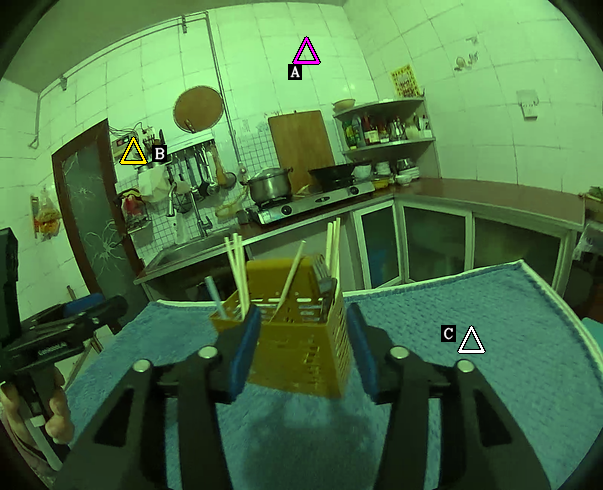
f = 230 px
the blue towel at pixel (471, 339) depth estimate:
0.8 feet
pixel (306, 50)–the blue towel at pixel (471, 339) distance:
7.0 feet
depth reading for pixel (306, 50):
4.7 feet
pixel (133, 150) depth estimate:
3.7 feet
